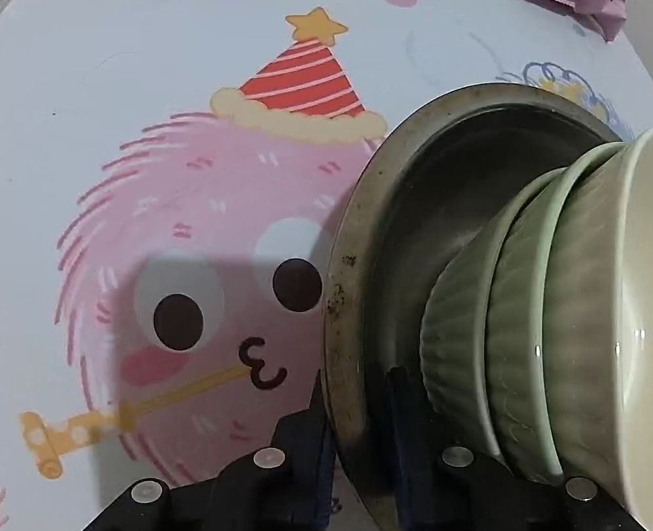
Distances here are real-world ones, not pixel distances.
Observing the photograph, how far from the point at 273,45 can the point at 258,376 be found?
145 mm

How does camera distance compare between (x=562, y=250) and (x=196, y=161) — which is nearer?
(x=562, y=250)

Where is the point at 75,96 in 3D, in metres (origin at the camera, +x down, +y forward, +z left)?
(-0.074, 0.142, 0.112)

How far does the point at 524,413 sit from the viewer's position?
8.2cm

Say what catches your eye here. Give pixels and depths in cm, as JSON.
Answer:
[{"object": "metal dish", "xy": [355, 288], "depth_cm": 9.8}]

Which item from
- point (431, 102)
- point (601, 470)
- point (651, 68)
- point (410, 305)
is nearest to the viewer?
point (601, 470)

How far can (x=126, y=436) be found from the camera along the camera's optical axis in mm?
125

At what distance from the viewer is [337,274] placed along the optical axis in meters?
0.097

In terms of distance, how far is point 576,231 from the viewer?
77 millimetres

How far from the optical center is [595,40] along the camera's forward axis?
0.805ft

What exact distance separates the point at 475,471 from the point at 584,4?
13.43 inches

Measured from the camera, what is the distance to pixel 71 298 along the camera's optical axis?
12.9cm

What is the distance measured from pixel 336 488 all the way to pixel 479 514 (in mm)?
93

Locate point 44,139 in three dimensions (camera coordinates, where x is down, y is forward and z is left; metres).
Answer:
(-0.053, 0.135, 0.122)

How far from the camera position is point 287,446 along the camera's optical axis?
0.279ft

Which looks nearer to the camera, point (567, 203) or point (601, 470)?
point (601, 470)

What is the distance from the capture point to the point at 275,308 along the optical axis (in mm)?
147

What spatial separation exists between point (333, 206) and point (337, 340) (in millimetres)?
76
